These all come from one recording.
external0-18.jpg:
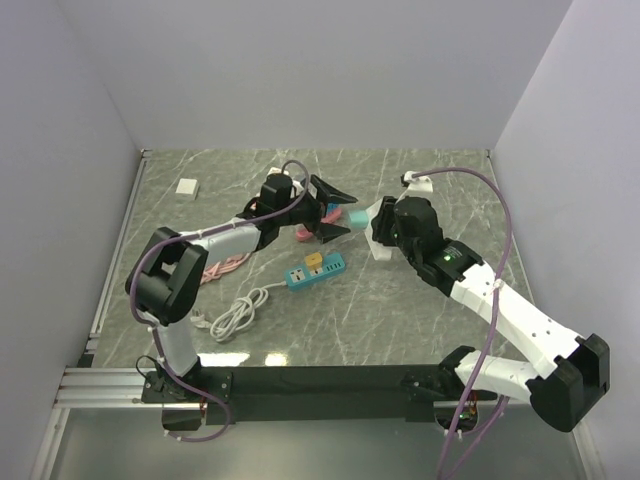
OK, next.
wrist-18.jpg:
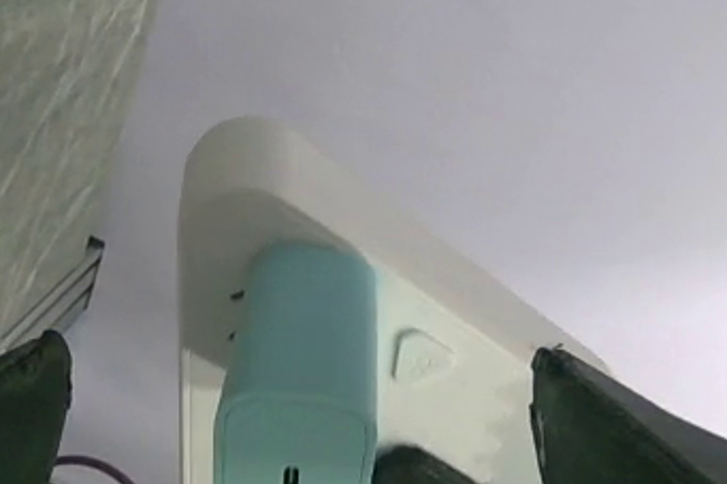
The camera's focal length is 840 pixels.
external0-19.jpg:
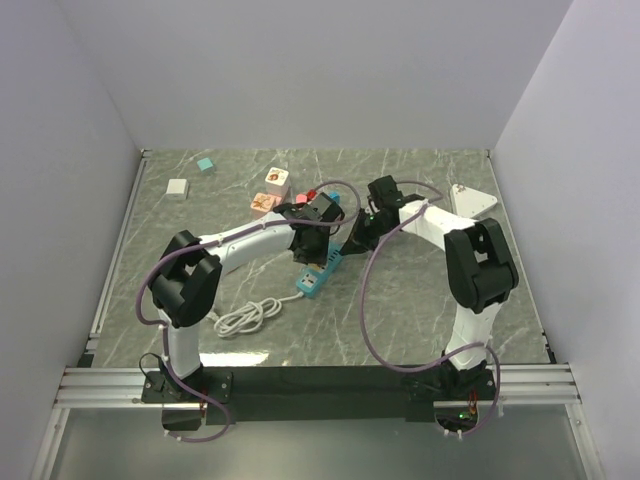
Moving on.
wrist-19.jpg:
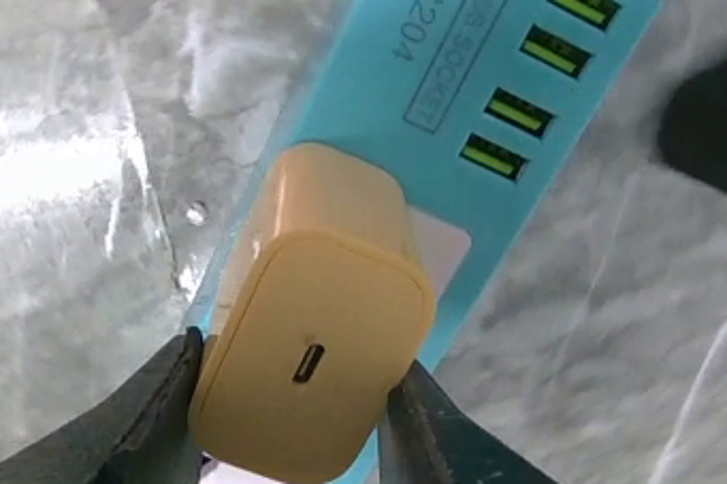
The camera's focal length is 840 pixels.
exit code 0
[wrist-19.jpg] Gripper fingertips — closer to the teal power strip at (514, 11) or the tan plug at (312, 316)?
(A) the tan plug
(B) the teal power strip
A

